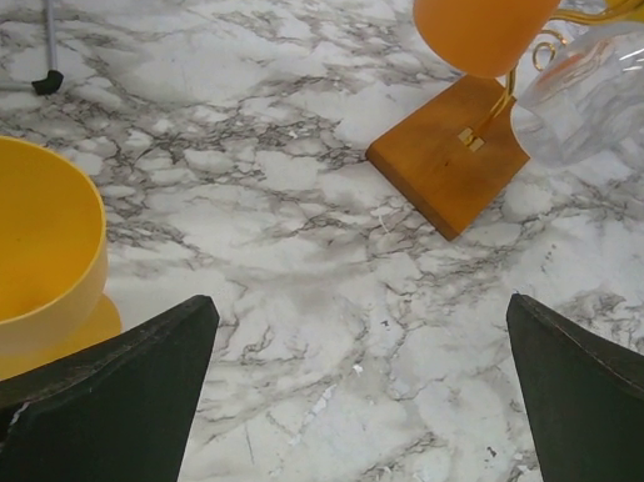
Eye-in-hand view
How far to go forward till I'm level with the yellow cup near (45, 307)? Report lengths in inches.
Approx. 0.7 inches
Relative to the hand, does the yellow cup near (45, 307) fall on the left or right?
Left
